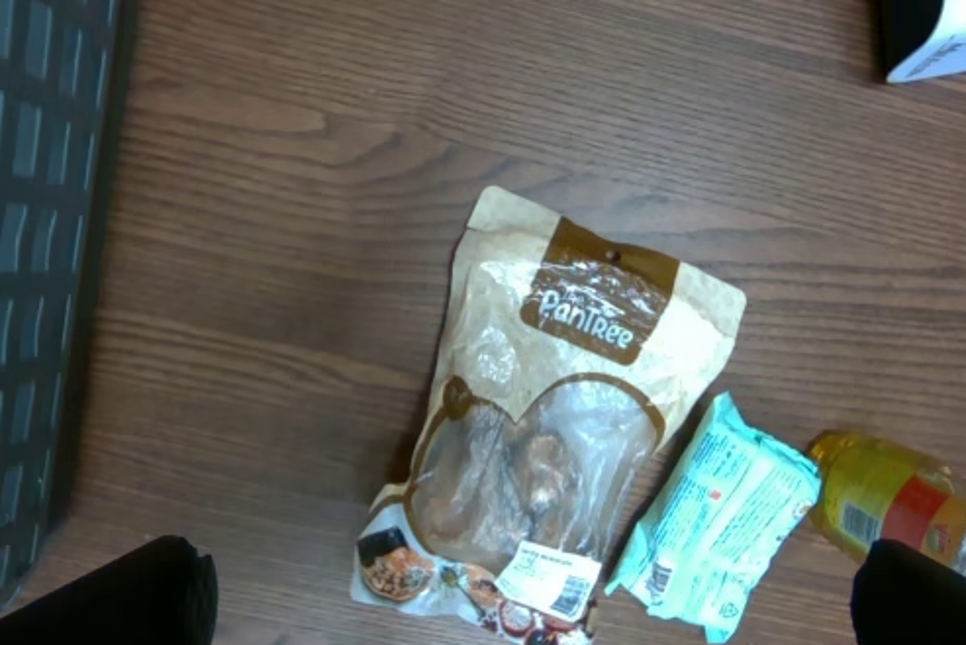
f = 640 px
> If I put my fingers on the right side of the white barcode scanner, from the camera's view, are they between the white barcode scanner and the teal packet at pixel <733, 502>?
No.
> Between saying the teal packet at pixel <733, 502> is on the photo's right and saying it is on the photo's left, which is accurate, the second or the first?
The first.
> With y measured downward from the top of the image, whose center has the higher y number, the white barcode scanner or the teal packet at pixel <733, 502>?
The teal packet.
